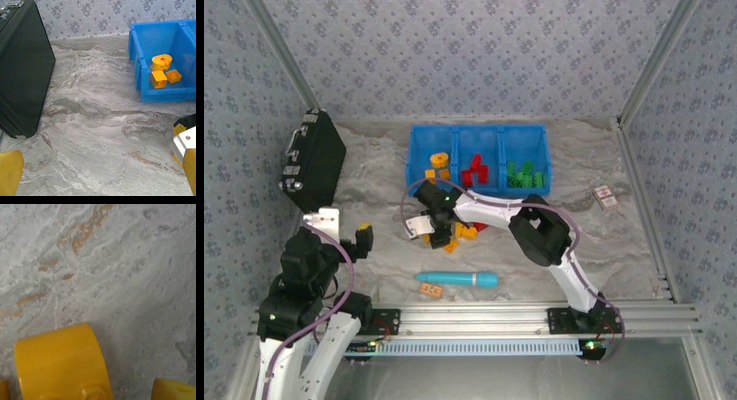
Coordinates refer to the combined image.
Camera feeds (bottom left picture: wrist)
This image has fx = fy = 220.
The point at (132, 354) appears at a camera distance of 10.5 centimetres.
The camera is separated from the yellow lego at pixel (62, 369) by 7.3 centimetres.
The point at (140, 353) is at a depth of 10.6 centimetres.
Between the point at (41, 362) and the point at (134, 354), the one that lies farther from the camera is the point at (134, 354).
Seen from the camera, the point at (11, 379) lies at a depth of 9.1 centimetres.
